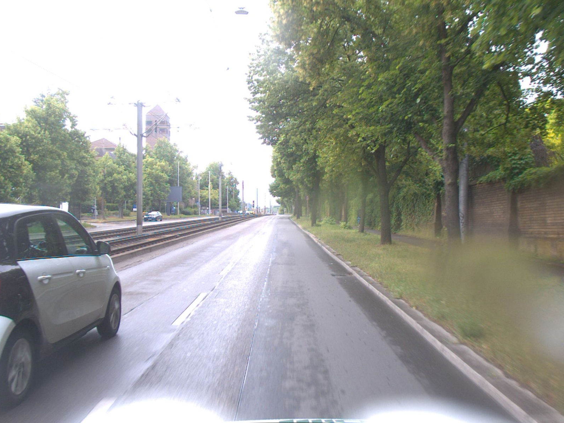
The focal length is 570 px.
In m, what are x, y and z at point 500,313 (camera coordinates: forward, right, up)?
(7.01, 2.71, -1.20)

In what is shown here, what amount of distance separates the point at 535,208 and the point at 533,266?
13.2 ft

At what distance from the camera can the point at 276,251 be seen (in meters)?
20.2

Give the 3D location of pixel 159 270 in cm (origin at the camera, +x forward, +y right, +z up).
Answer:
(1416, -304, -138)

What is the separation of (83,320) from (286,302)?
4.06 meters

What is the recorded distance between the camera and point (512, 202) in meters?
18.2

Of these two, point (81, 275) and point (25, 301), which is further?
point (81, 275)

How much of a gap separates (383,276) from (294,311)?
3610 millimetres

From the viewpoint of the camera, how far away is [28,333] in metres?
4.51

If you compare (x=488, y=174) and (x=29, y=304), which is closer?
(x=29, y=304)

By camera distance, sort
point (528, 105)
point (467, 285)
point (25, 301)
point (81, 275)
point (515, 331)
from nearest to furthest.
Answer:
point (25, 301)
point (81, 275)
point (515, 331)
point (467, 285)
point (528, 105)

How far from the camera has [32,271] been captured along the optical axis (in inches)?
185

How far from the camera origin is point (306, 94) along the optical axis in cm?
1986

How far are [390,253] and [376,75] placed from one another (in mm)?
5022

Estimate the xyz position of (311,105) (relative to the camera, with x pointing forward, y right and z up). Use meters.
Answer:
(19.58, 1.01, 3.47)

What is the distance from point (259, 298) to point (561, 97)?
34.7 feet

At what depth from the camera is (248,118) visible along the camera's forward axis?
22.0 m

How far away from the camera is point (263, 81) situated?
22.1m

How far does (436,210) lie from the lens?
27.1 meters

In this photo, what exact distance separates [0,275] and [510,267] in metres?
11.1

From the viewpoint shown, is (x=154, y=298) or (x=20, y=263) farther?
(x=154, y=298)

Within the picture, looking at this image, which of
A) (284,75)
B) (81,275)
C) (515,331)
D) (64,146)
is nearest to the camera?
(81,275)

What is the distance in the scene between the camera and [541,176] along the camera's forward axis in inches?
633
